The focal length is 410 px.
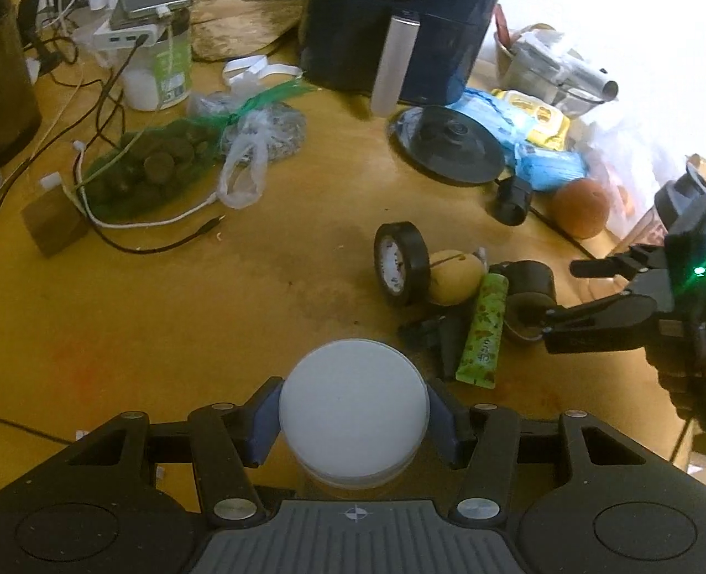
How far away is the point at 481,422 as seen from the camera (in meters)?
0.097

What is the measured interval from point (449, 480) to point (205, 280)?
0.270 metres

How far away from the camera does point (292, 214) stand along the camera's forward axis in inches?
16.11

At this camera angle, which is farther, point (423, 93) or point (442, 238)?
point (423, 93)

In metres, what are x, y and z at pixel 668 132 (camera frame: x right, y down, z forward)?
(0.498, -0.247, 0.473)

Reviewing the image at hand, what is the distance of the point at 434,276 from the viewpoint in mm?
348

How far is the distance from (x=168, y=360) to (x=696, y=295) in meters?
0.389

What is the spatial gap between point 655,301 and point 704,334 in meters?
0.047

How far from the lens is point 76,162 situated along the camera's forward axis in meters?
0.369

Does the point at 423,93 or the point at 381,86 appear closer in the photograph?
the point at 381,86

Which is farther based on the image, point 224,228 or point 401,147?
point 401,147

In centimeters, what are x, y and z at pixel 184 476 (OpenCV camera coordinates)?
(-12.6, 14.1, 26.5)

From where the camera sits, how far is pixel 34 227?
292mm

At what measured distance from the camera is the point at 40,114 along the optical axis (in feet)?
1.370

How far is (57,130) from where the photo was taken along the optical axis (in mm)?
415

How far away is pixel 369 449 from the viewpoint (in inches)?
4.56

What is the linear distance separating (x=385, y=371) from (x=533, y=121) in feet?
1.839

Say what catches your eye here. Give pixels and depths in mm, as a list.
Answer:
- white round lid (354, 400): 124 mm
- green printed tube (486, 334): 339 mm
- dark air fryer (409, 8): 407 mm
- yellow wooden desk (166, 312): 331 mm
- black tape roll (401, 262): 333 mm
